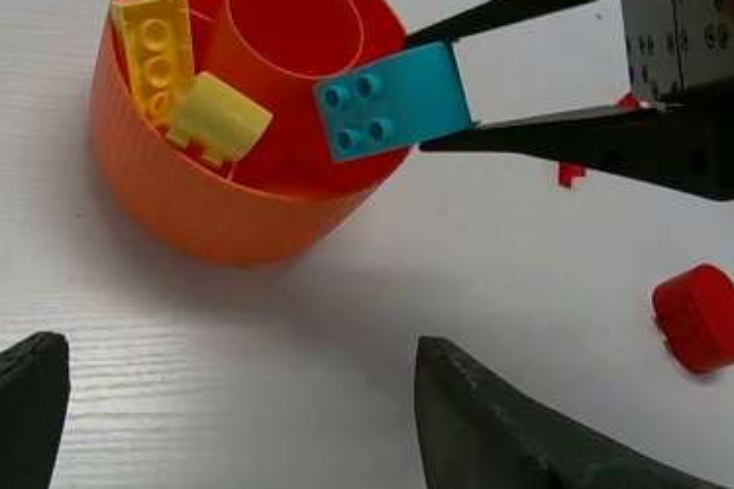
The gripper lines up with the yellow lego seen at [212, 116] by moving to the left.
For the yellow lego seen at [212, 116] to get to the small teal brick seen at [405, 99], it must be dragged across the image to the right.
